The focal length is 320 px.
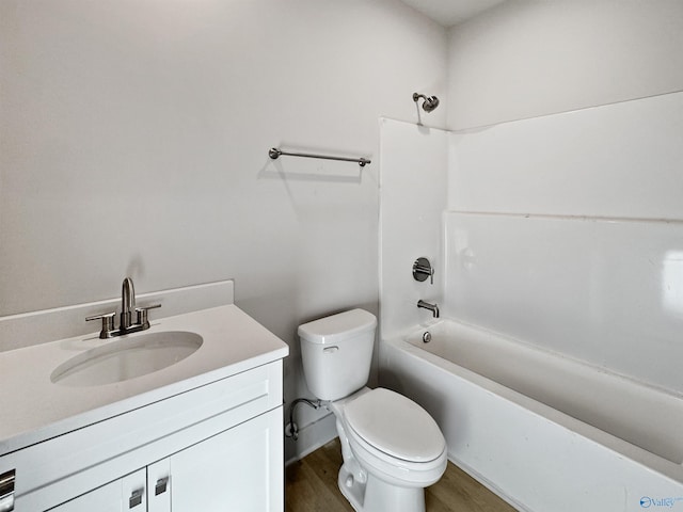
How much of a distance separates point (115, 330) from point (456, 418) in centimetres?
161

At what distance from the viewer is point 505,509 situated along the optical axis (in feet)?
4.78

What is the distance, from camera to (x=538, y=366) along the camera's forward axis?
187 cm

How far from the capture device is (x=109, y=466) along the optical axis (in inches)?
29.5

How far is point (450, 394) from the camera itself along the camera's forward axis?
5.41 ft

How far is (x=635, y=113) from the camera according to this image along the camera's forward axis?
1.54 m

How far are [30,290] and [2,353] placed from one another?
0.65 feet

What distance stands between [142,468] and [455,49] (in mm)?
2806

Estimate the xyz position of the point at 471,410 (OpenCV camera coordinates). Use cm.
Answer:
(65, 77, 157)

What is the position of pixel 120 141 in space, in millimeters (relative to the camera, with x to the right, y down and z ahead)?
(-803, -416, 1143)

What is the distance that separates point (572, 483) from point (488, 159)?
178cm

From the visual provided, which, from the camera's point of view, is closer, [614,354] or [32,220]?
[32,220]

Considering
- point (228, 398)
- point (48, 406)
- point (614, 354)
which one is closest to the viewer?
point (48, 406)

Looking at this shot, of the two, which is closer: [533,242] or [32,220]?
[32,220]

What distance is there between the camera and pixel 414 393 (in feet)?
6.02

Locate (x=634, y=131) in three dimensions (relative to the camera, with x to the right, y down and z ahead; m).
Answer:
(1.44, -0.61, 1.55)

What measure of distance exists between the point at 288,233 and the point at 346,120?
72cm

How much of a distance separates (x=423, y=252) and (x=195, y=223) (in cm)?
150

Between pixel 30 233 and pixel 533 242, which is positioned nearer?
pixel 30 233

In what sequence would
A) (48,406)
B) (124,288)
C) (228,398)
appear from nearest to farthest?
(48,406), (228,398), (124,288)

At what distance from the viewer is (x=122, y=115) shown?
1139 millimetres

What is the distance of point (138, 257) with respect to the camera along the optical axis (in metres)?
1.21

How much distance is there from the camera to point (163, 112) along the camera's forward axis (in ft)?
3.99
